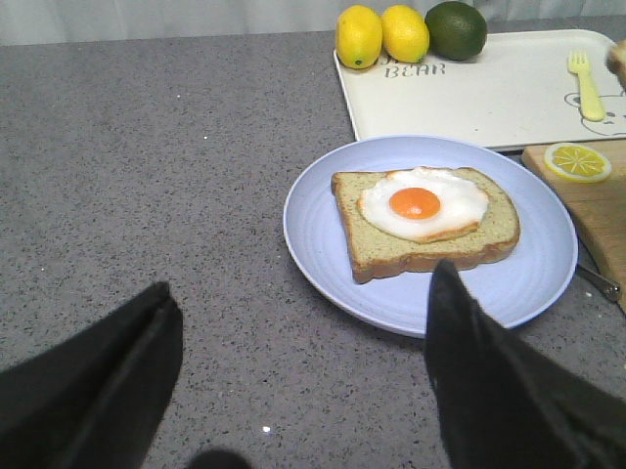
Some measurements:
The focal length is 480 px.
The plate near (399, 296) is how far from the camera?
(A) 58 millimeters (B) 352 millimeters (C) 193 millimeters (D) 106 millimeters
B

How much farther away does the spot at pixel (42, 69) sit than the spot at pixel (508, 298)?
(A) 487 millimeters (B) 301 millimeters
B

Looking at this photo, what's the depth of the spot at pixel (298, 348)?
(A) 671 millimeters (B) 327 millimeters (C) 1375 millimeters
B

Checking: how far is the spot at pixel (408, 131) from my camera right now?
(A) 523 millimeters (B) 975 millimeters
A

Of the spot at pixel (366, 326) and the spot at pixel (548, 378), which is a longer way from the camera?
(A) the spot at pixel (548, 378) (B) the spot at pixel (366, 326)
B

In this picture, how far from the camera is the spot at pixel (179, 161)?
(A) 490 millimeters (B) 267 millimeters
A

